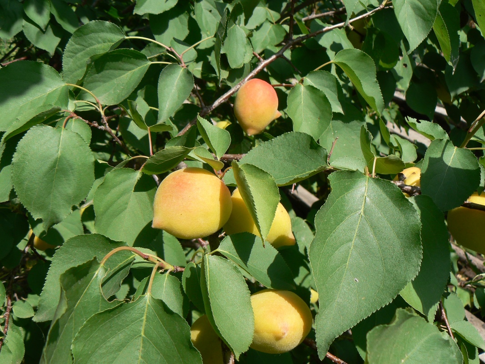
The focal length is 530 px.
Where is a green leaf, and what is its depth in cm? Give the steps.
Location: (361, 251)
Endpoints: (323, 356), (379, 180)
Span in pixels = √((379 − 323)² + (356 − 180)²) = 185 px
Physical span ≈ 9.8 cm
Depth = focal length × physical span ÷ span in pixels = 530 × 9.8 ÷ 185 = 28.1 cm
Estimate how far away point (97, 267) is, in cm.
28.8
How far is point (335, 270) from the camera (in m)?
0.277
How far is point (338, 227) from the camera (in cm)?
28.9
